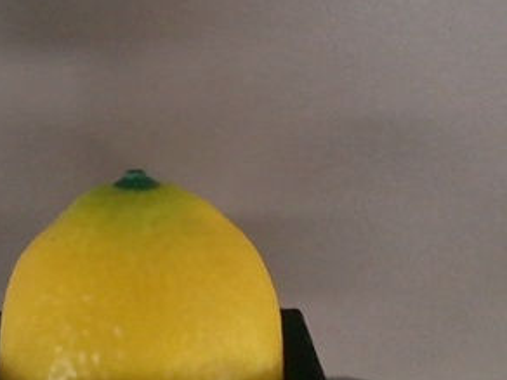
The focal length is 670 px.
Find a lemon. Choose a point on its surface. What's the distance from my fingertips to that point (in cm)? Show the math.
Where the fingertips would meet: pixel (147, 340), depth ≈ 16.4 cm
Lemon: pixel (143, 349), depth ≈ 11.6 cm
Forward = object depth - fingertip depth = 11.6 - 16.4 = -4.8 cm
Right of the fingertips ≈ 0.2 cm
Down from the fingertips ≈ -1.6 cm
Straight-line distance = sqrt(forward^2 + right^2 + down^2) = sqrt((-4.8)^2 + 0.2^2 + (-1.6)^2) = 5.1 cm
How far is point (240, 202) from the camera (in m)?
0.198
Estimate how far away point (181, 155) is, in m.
0.196
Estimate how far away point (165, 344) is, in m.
0.116
